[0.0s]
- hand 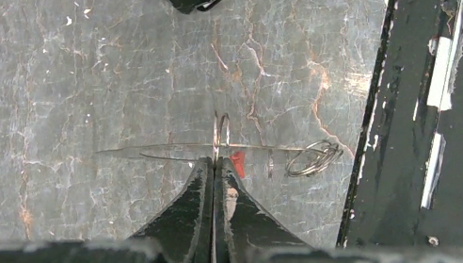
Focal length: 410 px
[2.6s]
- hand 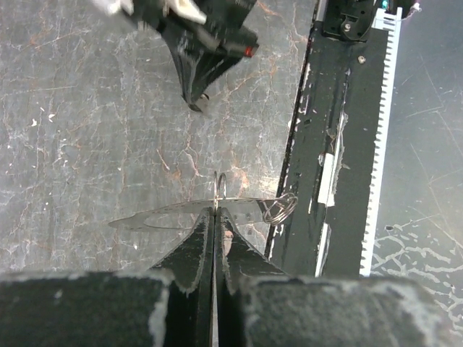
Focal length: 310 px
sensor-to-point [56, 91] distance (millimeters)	435
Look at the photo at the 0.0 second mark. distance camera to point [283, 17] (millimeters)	429
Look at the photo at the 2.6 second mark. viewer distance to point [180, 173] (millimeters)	416
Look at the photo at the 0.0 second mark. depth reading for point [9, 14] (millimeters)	486
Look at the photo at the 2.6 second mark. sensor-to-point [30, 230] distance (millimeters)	387
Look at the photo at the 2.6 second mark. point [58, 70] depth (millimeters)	444
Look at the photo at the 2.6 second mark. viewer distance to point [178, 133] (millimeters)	429
